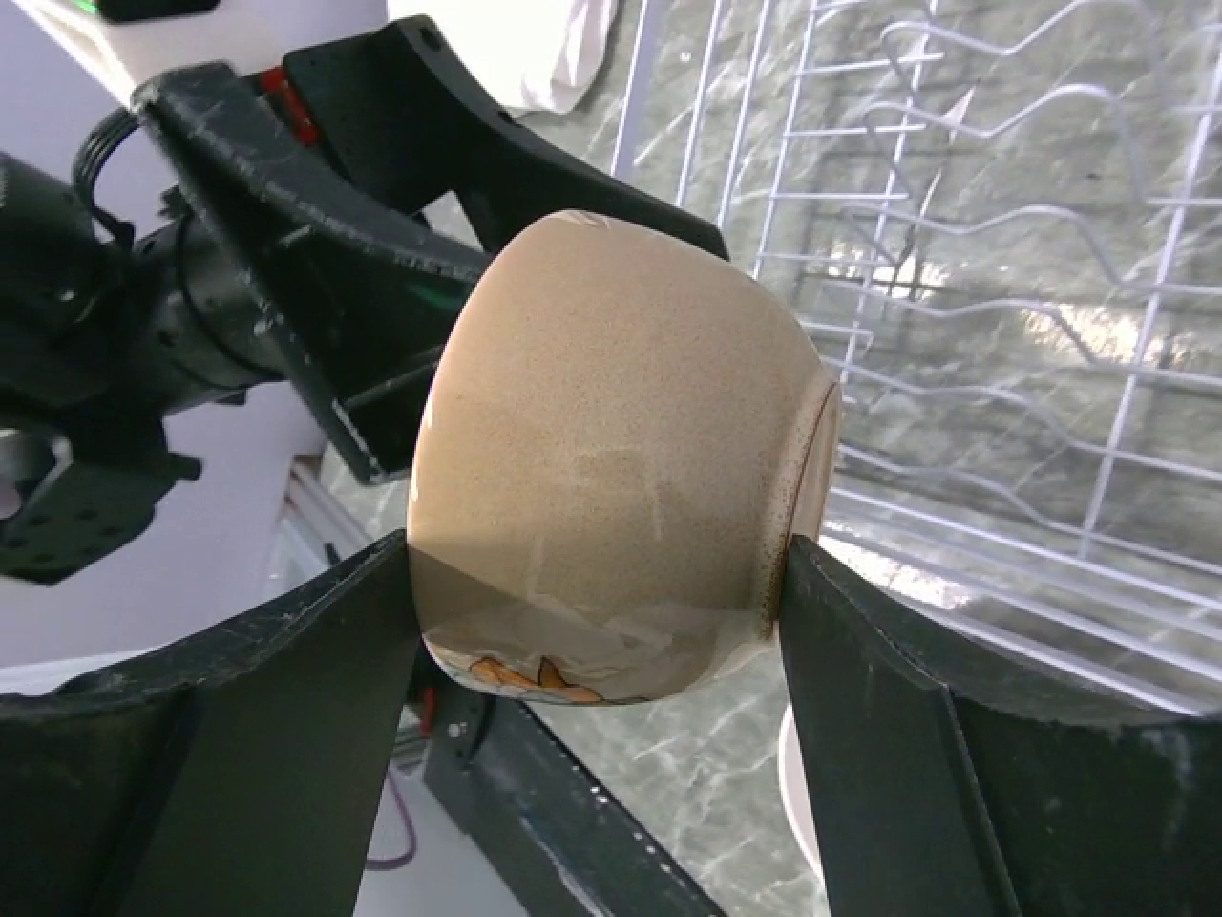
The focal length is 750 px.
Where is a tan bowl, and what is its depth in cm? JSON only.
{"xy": [625, 447], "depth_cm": 12.8}
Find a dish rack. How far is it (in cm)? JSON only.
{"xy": [974, 186], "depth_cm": 32.7}
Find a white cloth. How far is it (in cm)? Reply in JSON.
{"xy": [537, 52], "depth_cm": 47.7}
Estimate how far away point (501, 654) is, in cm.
13.6
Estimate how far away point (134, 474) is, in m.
0.250
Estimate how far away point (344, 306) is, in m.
0.180
